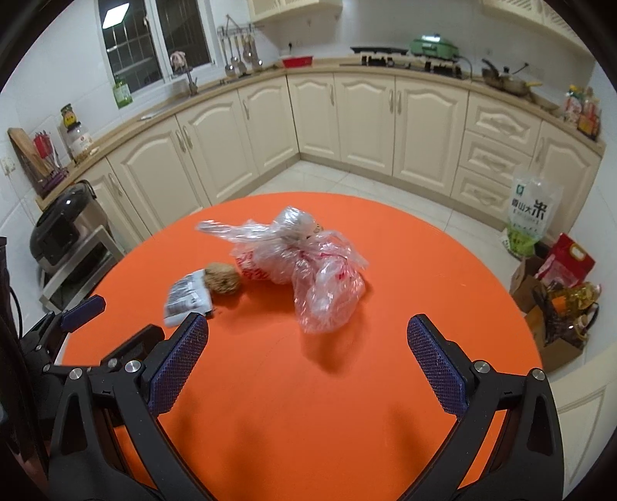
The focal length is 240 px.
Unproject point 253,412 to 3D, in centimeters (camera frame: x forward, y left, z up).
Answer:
(14.4, 3.9, -12.1)

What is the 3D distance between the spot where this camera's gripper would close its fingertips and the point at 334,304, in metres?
0.040

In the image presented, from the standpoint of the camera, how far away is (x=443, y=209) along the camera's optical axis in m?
1.281

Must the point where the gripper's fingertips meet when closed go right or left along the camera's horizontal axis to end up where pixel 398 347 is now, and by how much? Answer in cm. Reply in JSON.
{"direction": "right", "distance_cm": 7.2}

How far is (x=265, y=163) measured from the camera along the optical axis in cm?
164.6

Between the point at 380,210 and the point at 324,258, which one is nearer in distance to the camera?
the point at 324,258

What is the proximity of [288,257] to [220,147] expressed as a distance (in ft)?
4.539

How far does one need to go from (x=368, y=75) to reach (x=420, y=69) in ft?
1.006

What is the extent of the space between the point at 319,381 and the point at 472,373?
0.121 m

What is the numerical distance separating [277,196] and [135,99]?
170.9 cm

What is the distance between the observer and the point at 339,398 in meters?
0.145

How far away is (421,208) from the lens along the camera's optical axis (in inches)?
51.66

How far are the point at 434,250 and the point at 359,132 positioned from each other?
1.400 meters

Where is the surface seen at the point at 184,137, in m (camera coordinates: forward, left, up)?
(1.089, 0.669, 0.623)

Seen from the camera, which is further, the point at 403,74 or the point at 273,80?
the point at 273,80

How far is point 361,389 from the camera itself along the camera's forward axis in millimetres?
148

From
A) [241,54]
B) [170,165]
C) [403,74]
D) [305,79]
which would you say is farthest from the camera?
[241,54]

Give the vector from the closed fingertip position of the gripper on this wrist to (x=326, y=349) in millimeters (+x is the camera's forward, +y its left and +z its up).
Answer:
(45, -16, -41)

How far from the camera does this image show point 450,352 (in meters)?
0.073

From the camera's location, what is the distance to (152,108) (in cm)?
121.0

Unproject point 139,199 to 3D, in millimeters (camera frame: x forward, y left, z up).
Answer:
(1026, 886, 272)

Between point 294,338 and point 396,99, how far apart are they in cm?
135.7

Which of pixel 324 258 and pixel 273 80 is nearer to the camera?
pixel 324 258

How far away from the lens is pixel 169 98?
1283 mm

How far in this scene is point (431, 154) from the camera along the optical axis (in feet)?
3.762

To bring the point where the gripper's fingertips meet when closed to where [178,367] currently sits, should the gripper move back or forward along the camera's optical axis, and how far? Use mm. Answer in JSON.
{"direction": "back", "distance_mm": 52}

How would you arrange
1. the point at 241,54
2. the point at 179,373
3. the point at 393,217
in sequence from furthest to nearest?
the point at 241,54 → the point at 393,217 → the point at 179,373
